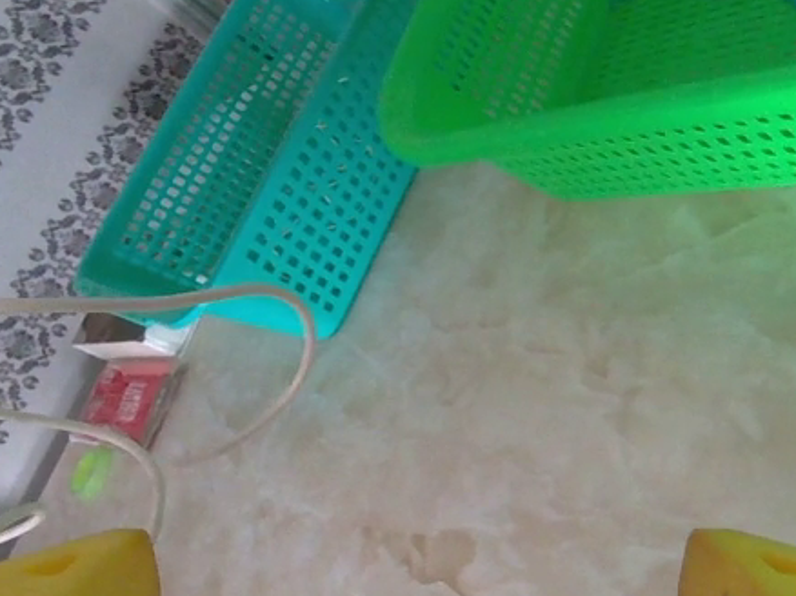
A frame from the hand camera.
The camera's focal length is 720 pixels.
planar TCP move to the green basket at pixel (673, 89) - right 3.1 in, up 1.4 in
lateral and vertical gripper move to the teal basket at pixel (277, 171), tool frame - left 2.9 in, down 1.4 in
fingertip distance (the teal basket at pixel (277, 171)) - 12.6 in
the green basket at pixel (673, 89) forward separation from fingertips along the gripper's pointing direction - 6.1 in
